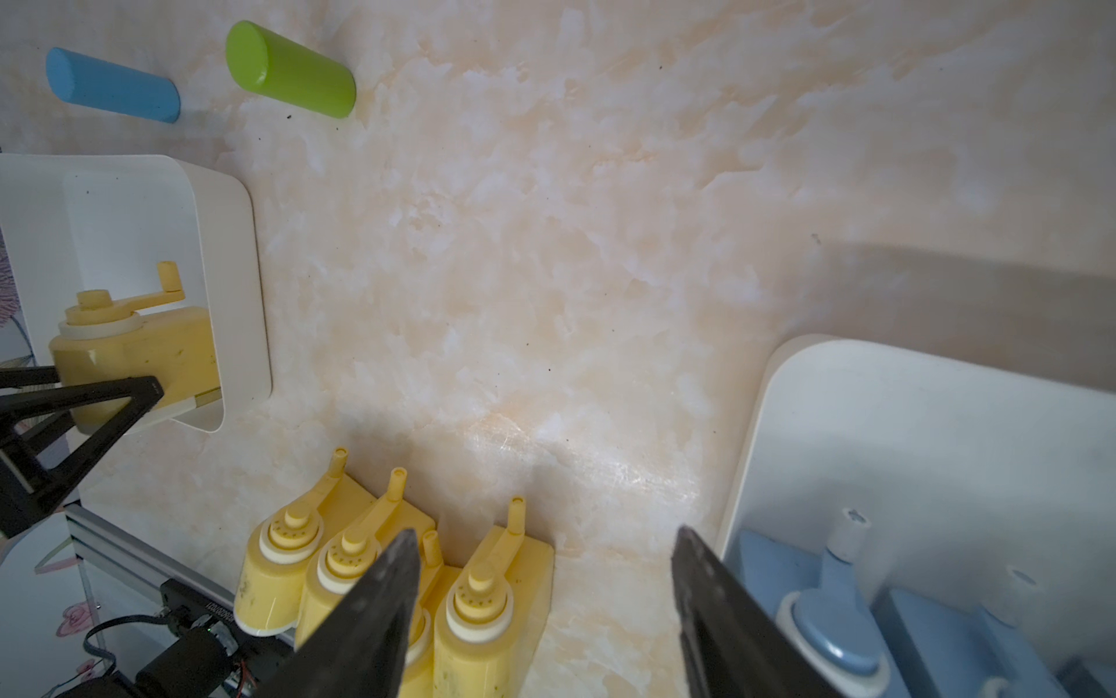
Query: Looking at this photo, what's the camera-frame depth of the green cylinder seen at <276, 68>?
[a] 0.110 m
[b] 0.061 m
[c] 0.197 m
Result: [c]
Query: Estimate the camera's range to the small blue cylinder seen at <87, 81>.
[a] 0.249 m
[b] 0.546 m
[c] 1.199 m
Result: [a]
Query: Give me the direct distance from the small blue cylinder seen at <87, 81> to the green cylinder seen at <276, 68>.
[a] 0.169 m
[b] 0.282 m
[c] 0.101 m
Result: [a]
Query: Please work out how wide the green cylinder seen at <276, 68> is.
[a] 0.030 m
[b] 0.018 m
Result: [a]
